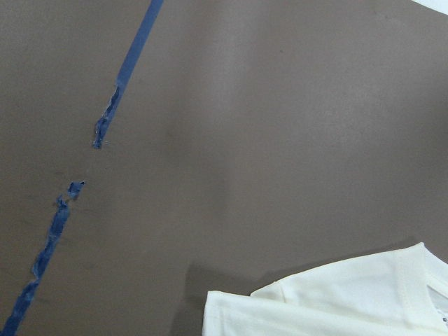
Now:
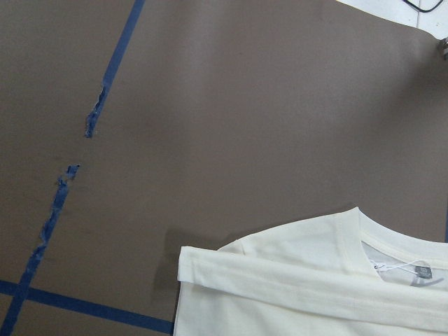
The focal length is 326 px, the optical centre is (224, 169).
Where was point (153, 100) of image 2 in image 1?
[176, 104]
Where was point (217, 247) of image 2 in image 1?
[250, 290]
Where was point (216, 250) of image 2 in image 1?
[250, 295]
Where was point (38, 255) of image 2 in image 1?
[28, 294]
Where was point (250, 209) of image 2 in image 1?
[291, 242]
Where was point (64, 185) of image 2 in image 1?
[65, 207]
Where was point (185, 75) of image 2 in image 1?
[215, 75]
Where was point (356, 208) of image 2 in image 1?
[421, 244]
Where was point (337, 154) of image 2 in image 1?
[396, 176]
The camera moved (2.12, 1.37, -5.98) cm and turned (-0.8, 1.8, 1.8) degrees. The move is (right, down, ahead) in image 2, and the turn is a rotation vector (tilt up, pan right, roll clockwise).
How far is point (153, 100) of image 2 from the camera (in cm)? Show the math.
In image 1: (176, 104)
Lens distortion: small
With the camera's turn undone = (176, 104) rotated by (0.8, -1.8, -1.8) degrees = (163, 101)
Shift in x = 163 − 153 = 10 px
Pixels from centre = 163 − 224 = -61 px
Depth = (focal length × move right − pixels from centre × move ahead) ÷ shift = (326 × 2.12 − (-61) × (-5.98)) ÷ 10 = (691.12 − 364.78) ÷ 10 = 326.34 ÷ 10 = 32.6 cm
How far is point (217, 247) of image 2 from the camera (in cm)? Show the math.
In image 1: (250, 290)
Lens distortion: small
With the camera's turn undone = (250, 290) rotated by (0.8, -1.8, -1.8) degrees = (243, 284)
Shift in y = 284 − 247 = 37 px
Pixels from centre = 284 − 169 = 115 px
Depth = (focal length × move down − pixels from centre × move ahead) ÷ shift = (326 × 1.37 − 115 × (-5.98)) ÷ 37 = (446.62 − (-687.7)) ÷ 37 = 1134.32 ÷ 37 = 30.7 cm
